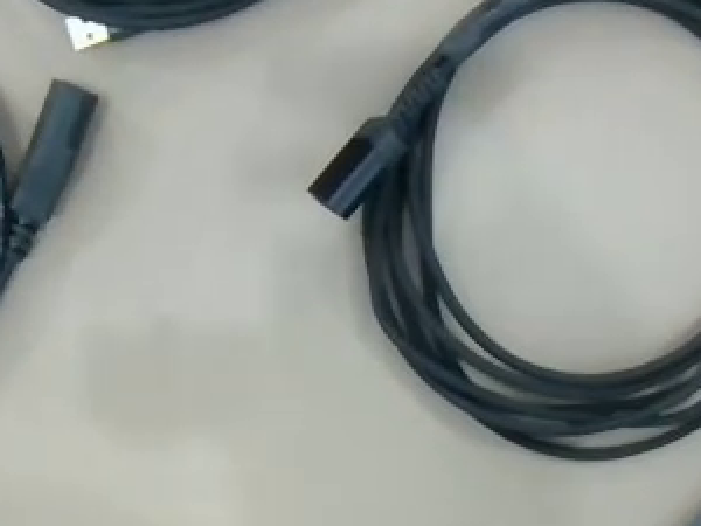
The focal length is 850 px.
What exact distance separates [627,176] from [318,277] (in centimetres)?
11.2

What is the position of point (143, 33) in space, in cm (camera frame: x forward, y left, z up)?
(27.8, 7.0, 7.9)

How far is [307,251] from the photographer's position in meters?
0.283

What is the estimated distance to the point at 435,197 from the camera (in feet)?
0.930

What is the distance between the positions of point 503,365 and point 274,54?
0.129 meters

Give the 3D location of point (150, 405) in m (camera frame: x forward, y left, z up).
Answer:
(0.284, 0.069, -0.048)

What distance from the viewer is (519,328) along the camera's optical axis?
28.6 centimetres

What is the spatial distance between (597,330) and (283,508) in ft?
0.412

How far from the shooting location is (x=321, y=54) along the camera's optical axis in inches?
11.05

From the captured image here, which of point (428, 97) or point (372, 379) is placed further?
point (372, 379)

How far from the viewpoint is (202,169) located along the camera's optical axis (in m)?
0.281

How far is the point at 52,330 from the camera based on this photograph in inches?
11.11

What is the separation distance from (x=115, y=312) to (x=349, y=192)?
91mm

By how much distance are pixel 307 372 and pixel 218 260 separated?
4.8 centimetres

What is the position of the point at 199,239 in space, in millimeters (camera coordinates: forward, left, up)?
(282, 50, 8)

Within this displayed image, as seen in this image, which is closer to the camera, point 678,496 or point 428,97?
point 428,97

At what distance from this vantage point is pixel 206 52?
0.280 m

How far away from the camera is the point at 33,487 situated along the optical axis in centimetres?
28.4

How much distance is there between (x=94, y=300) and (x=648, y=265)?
192 millimetres

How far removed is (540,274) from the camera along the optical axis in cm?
28.5
